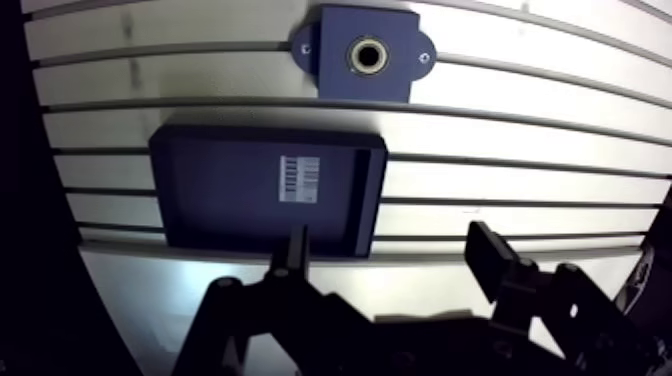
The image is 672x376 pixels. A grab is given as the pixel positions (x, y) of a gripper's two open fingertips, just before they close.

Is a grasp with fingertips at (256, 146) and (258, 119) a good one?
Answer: Yes

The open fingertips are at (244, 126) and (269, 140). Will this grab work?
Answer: No

